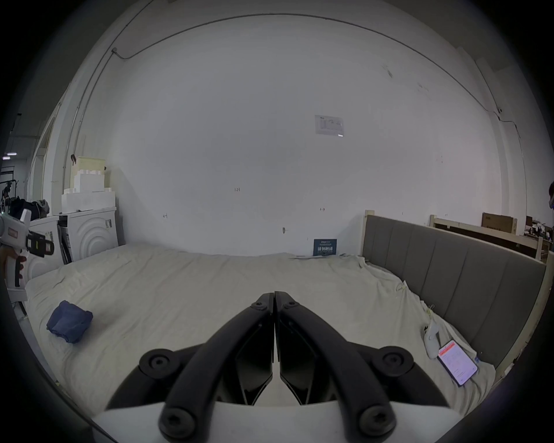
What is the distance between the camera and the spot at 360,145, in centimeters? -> 108.6 centimeters from the camera.
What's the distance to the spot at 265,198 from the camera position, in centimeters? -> 115.3 centimeters, roughly.
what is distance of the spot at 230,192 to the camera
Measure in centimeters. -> Somewhere near 115.0 centimeters.
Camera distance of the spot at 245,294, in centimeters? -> 63.0 centimeters or so.
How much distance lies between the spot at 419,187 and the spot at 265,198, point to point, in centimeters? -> Somewhere around 138.5 centimeters.
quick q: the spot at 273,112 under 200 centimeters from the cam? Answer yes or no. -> Yes
